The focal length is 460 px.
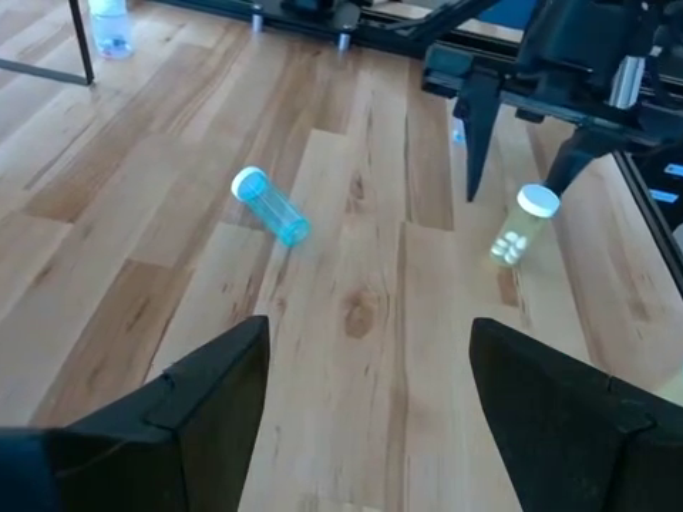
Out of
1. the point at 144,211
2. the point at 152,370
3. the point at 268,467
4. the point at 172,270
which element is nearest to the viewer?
the point at 268,467

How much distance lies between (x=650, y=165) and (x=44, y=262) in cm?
69.8

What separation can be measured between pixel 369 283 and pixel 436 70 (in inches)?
6.37

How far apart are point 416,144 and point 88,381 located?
0.335 m

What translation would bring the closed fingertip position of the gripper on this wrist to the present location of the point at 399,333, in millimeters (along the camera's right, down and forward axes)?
(27, 29, 183)

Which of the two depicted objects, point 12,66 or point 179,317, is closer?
point 179,317

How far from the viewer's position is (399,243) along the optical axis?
1.136 ft

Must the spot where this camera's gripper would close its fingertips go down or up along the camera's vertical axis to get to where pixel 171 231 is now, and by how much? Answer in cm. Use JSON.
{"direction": "up", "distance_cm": 3.7}

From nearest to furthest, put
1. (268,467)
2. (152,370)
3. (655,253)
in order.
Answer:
(268,467), (152,370), (655,253)

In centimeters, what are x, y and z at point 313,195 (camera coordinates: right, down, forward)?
(-2.2, -4.8, 36.7)

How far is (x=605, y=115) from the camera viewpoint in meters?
0.310

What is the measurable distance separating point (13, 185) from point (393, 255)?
0.274m

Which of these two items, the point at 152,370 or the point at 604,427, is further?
the point at 152,370

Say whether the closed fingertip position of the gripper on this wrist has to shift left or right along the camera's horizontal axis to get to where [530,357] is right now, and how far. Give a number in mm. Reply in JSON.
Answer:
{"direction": "right", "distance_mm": 25}

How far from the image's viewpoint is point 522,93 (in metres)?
0.316

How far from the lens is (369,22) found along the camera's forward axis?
56.0 centimetres

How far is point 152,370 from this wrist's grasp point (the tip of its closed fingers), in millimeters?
183

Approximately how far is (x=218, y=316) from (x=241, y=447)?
204mm

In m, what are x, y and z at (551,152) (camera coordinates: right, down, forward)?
(0.217, -0.107, 0.477)

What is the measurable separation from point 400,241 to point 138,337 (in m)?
0.192

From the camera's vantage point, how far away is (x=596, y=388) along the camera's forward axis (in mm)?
71

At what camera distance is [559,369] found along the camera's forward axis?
0.257 feet

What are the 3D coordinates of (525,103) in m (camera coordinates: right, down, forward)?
(0.127, -0.105, 0.318)

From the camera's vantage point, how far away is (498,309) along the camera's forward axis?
32.0 centimetres

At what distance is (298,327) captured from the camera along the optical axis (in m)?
0.282

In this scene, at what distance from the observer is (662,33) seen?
30.1 centimetres
